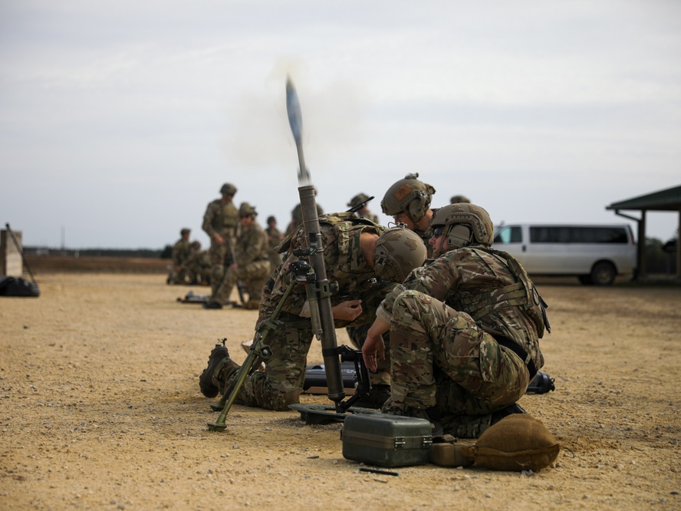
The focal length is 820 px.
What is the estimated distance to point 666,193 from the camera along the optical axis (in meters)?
28.6

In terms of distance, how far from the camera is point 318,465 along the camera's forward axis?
443cm

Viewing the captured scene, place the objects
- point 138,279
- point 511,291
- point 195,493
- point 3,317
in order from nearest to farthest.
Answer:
point 195,493
point 511,291
point 3,317
point 138,279

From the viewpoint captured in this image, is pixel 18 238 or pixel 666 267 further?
pixel 666 267

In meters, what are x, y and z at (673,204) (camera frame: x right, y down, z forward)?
(11.21, -1.72, 27.53)

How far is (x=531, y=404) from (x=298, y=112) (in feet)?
9.77

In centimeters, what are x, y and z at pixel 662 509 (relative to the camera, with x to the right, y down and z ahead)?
(149, 117, 378)

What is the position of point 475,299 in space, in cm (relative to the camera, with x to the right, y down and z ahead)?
(81, 26, 492)

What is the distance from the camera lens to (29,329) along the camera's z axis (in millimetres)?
11077

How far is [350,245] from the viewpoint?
5851 millimetres

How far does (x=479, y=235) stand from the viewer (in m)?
4.97

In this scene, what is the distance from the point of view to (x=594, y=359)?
9.70 m

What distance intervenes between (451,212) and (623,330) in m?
9.36

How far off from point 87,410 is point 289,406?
1.49m

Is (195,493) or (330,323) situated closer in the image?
(195,493)

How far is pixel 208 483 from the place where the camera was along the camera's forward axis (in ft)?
13.2

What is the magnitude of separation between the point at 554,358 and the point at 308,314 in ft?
15.9

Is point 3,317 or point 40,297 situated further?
point 40,297

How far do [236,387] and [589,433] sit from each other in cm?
235

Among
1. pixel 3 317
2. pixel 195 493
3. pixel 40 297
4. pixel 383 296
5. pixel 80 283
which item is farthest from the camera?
pixel 80 283

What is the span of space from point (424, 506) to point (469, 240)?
6.05 ft

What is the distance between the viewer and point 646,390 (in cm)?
743

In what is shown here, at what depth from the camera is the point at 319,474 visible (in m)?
4.23
